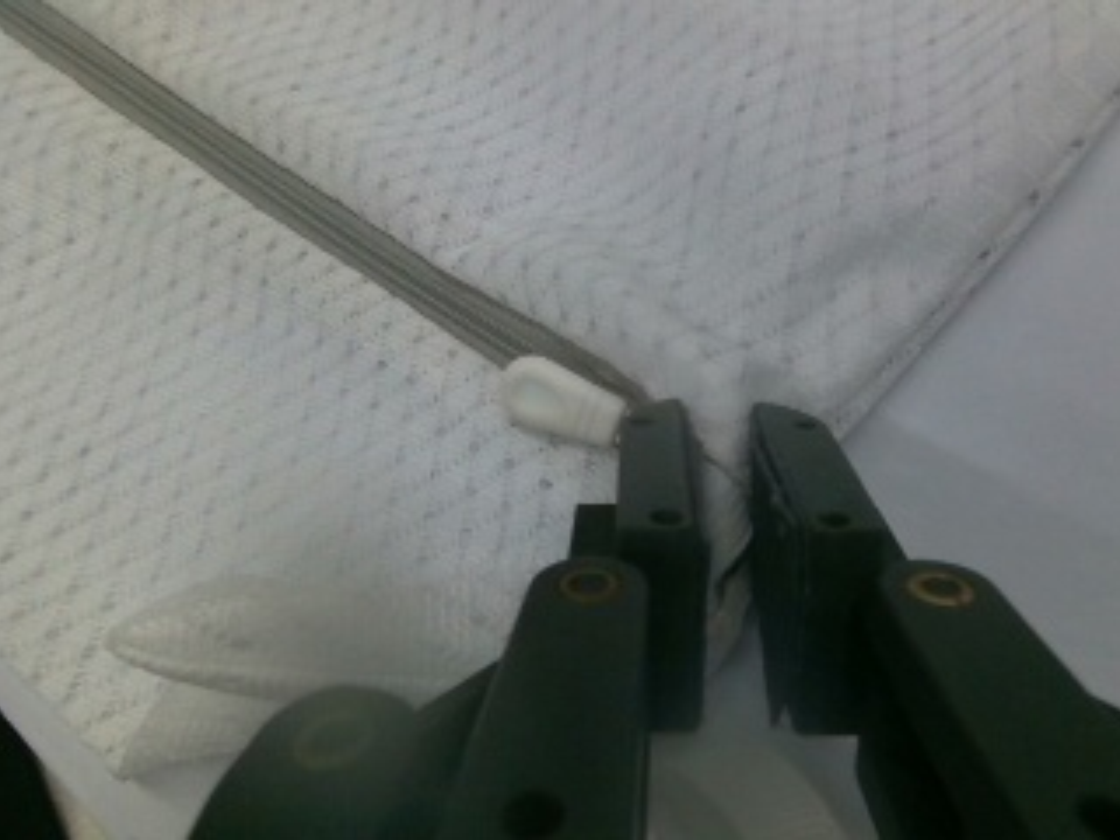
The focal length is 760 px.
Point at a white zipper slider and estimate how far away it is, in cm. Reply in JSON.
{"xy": [558, 400], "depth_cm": 10.0}
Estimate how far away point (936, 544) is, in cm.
11.5
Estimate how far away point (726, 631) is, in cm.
9.6
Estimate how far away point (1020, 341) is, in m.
0.116
